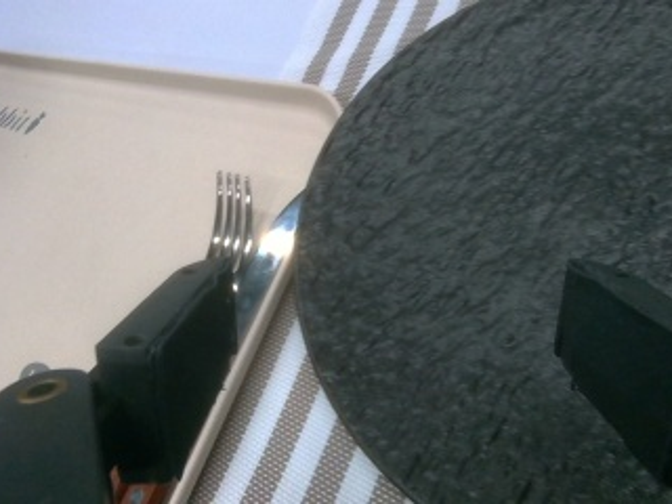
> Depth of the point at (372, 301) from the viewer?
16.1 centimeters
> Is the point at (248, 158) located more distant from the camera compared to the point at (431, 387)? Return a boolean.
true
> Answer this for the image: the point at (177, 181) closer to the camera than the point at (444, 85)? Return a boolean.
false
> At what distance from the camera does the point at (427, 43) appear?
18.8 centimeters
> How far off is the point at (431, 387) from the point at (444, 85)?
11.8 centimeters
